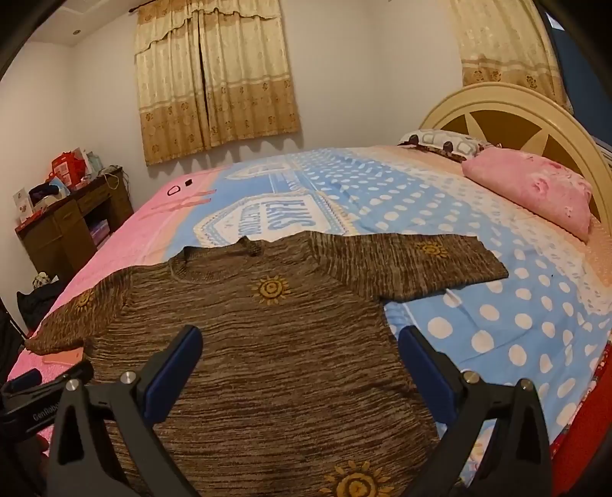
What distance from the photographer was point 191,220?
1.852 feet

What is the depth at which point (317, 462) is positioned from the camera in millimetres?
131

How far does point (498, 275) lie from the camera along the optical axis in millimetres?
262

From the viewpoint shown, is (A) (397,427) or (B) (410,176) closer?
(A) (397,427)

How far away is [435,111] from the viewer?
1300 mm

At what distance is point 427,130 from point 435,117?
1.489 feet

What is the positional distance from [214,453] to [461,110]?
1.910 metres

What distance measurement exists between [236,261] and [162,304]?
0.137 meters

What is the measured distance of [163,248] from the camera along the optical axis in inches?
17.72

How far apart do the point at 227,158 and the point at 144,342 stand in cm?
211.5

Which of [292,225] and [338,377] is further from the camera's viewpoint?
[292,225]

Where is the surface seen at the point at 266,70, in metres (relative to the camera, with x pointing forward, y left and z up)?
(1.545, 0.288, 1.691)

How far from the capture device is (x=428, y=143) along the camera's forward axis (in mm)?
1085

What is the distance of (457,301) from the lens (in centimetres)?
24.8

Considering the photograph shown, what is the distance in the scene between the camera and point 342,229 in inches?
17.16

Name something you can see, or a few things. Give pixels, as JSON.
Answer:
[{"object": "pink pillow", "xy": [536, 187]}, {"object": "cream headboard", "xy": [509, 103]}]

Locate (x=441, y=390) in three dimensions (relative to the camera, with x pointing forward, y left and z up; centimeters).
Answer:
(6.6, -5.4, -4.9)

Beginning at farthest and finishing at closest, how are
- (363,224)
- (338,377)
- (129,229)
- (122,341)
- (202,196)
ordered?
1. (202,196)
2. (129,229)
3. (363,224)
4. (122,341)
5. (338,377)
